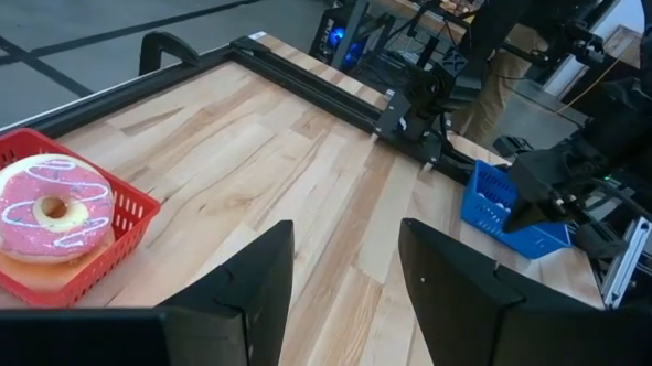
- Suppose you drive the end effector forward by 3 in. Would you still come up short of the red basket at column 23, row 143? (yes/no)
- Yes
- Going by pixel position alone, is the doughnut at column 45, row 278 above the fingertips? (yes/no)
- No
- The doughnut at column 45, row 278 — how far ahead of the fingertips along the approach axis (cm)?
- 11.8 cm
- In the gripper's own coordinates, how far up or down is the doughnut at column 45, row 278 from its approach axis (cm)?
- Down 10.6 cm
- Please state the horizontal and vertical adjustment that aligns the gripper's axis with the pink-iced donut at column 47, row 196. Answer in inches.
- Left 8.2 in, then down 2.0 in
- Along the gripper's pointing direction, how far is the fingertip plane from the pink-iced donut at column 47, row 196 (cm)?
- 14.0 cm
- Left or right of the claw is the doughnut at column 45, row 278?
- Left
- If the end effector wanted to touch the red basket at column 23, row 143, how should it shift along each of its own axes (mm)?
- Left 280 mm, then down 31 mm, then forward 214 mm
